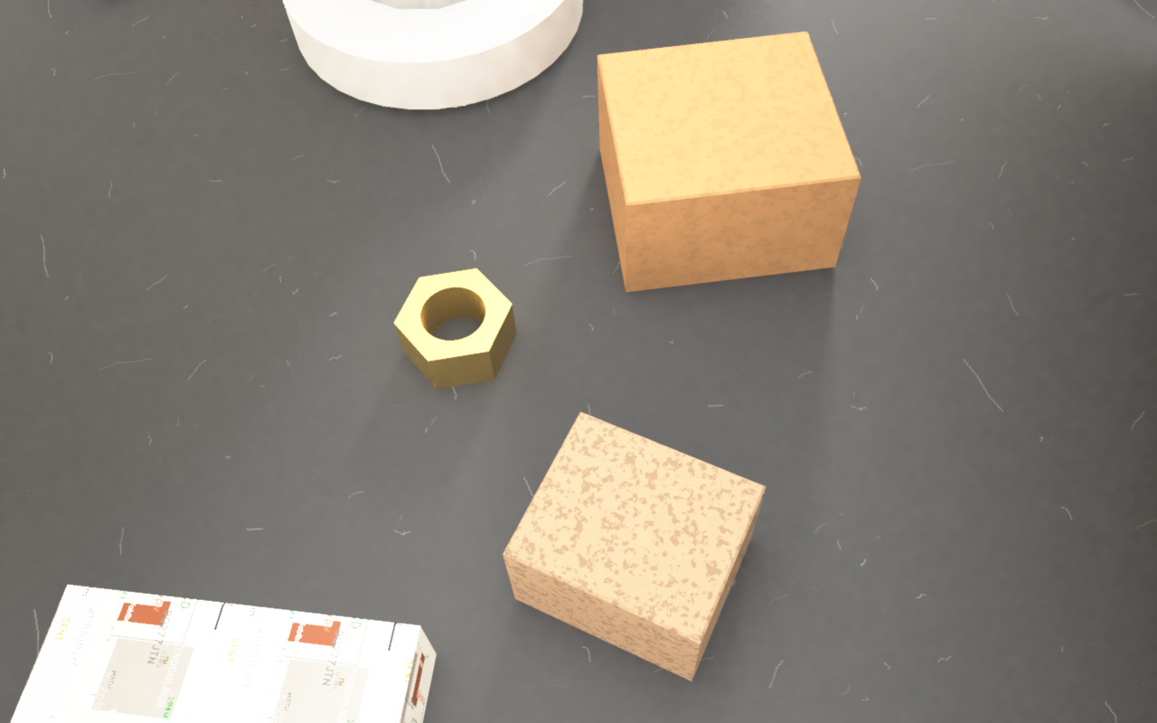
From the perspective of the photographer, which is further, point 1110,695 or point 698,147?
point 698,147

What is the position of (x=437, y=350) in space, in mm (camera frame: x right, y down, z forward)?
(-52, -4, 360)

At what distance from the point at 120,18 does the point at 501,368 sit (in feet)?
0.961

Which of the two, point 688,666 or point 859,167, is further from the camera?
point 859,167

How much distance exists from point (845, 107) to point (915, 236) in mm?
77

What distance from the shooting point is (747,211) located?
36.2 cm

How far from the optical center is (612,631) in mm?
308

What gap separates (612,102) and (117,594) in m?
0.242

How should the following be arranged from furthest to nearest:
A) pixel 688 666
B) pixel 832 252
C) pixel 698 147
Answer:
pixel 832 252 > pixel 698 147 > pixel 688 666

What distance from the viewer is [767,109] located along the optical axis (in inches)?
14.67

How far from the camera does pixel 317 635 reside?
0.965 ft

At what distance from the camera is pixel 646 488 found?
0.997 feet

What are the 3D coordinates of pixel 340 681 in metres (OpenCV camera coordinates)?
(-0.069, 0.093, 0.287)

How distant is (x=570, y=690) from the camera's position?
1.030 feet

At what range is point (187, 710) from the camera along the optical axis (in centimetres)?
28.4

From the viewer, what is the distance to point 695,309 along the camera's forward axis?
390 mm

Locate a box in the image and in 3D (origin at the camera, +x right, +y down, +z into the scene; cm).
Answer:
[634,543], at (1.7, 5.4, 29.5)

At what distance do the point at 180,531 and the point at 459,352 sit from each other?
0.382 feet
